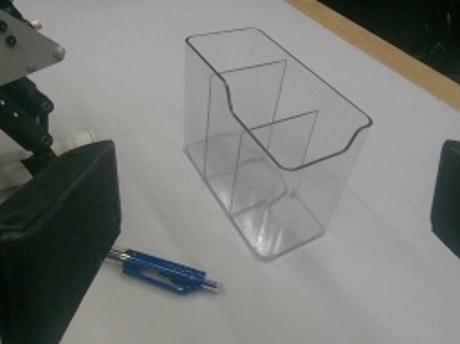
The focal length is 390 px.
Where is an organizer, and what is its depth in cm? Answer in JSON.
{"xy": [275, 130], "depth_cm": 24.3}
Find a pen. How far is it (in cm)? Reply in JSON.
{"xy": [161, 272], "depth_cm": 23.3}
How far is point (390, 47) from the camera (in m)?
0.58
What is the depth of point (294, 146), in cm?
26.6
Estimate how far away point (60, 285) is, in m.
0.06
